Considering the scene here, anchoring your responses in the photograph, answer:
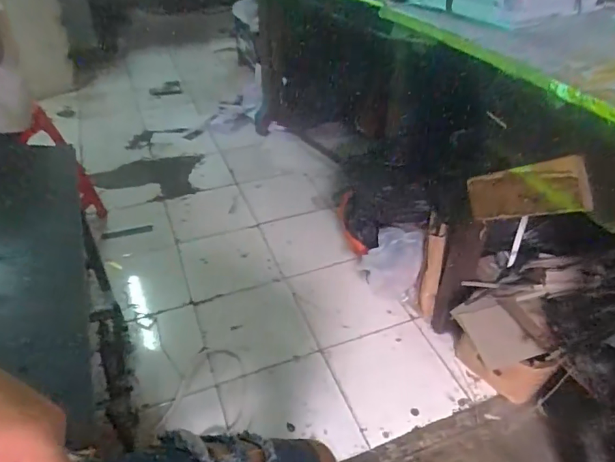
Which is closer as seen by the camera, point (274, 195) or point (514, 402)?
point (514, 402)

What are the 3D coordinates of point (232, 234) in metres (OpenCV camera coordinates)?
(-0.267, 0.013, 1.629)

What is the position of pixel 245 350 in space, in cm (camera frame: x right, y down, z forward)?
(-17.1, 33.2, 127.5)

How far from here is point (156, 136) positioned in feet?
7.483

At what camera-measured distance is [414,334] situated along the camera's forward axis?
4.252 feet

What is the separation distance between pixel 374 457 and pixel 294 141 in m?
1.349

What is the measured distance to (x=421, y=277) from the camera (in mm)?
1277

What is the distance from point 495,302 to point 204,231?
99.1 centimetres

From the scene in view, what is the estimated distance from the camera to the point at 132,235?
1664mm

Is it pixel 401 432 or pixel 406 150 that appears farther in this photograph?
pixel 406 150

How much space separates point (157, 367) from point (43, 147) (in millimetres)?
683

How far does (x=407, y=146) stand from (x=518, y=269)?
0.429m

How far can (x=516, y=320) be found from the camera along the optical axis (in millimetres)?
1110

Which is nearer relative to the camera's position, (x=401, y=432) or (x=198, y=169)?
(x=401, y=432)

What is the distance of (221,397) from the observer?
116.8 centimetres

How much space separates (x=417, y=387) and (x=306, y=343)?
31.8 cm

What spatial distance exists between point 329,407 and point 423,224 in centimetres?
53.2

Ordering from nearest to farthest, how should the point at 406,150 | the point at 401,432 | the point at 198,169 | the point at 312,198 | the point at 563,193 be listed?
the point at 563,193 → the point at 401,432 → the point at 406,150 → the point at 312,198 → the point at 198,169

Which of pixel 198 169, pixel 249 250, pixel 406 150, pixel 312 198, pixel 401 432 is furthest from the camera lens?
pixel 198 169

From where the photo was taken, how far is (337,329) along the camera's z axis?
131.4 cm

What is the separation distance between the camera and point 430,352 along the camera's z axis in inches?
49.31

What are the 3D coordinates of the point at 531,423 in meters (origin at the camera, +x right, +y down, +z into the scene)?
(0.536, 0.461, 1.099)

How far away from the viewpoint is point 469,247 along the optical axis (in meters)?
1.169
